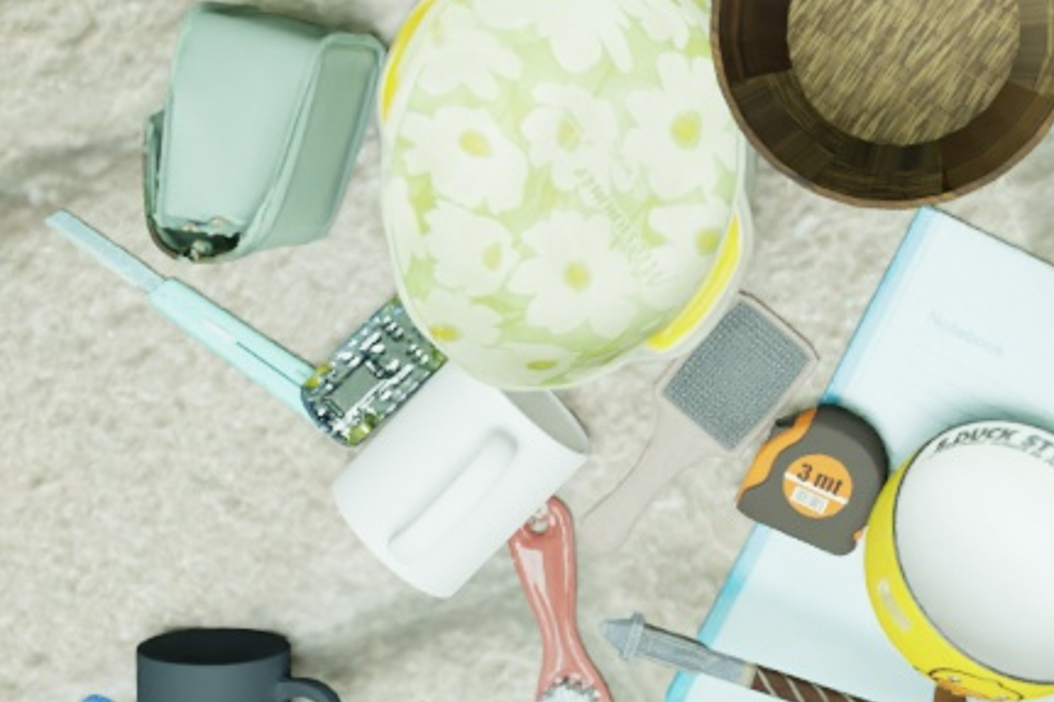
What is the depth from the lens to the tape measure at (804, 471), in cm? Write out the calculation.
Edge pixels: (846, 407), (790, 538)
Actual span parallel to the image plane ~ 6.1 cm
Span in pixels = sqrt((846 - 790)**2 + (538 - 407)**2) = 142 px
Focal length ~ 2240 px
Distance = focal length * actual span / span in pixels = 2240 * 6.1 / 142 = 96.2 cm
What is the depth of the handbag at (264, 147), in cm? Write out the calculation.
Edge pixels: (276, 12), (214, 262)
Actual span parallel to the image plane ~ 11.0 cm
Span in pixels = sqrt((276 - 214)**2 + (262 - 12)**2) = 258 px
Distance = focal length * actual span / span in pixels = 2240 * 11.0 / 258 = 95.5 cm
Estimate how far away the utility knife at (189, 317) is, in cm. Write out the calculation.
Edge pixels: (57, 210), (302, 389)
Actual span parallel to the image plane ~ 14.0 cm
Span in pixels = sqrt((302 - 57)**2 + (389 - 210)**2) = 303 px
Distance = focal length * actual span / span in pixels = 2240 * 14.0 / 303 = 103.5 cm
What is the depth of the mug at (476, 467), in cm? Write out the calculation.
Edge pixels: (549, 392), (380, 564)
Actual span parallel to the image plane ~ 10.5 cm
Span in pixels = sqrt((549 - 380)**2 + (564 - 392)**2) = 241 px
Distance = focal length * actual span / span in pixels = 2240 * 10.5 / 241 = 97.6 cm
